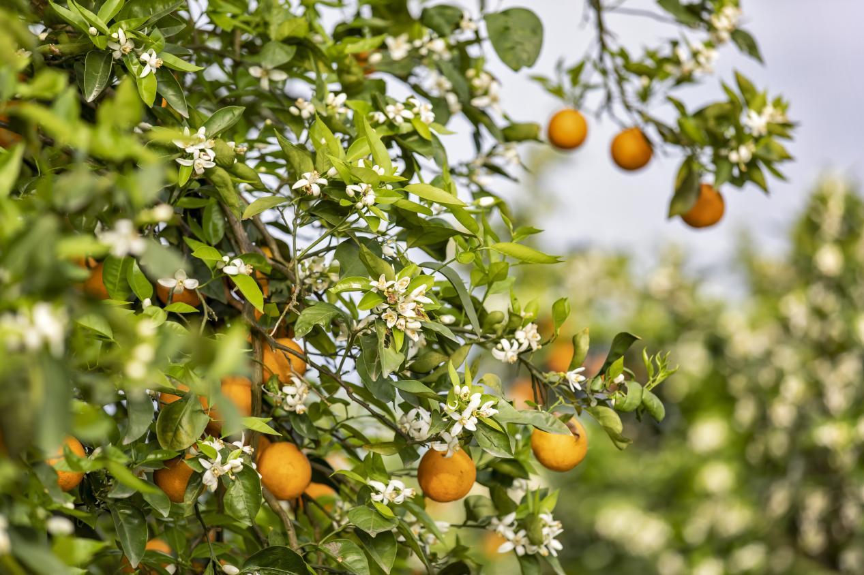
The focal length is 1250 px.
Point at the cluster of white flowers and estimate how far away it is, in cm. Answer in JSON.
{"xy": [522, 535], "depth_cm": 157.6}
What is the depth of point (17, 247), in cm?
97.0
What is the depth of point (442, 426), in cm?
136.7
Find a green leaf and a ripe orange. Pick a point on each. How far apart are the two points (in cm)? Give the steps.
Green leaf: at (459, 291), depth ≈ 138.6 cm
Ripe orange: at (446, 475), depth ≈ 148.5 cm
Difference in the image plane ≈ 21.9 cm
Depth difference = 148.5 − 138.6 = 9.9 cm
Distance = √(difference in the image plane² + depth difference²) = √(21.9² + 9.9²) = 24.0 cm
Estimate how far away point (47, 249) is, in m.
0.970
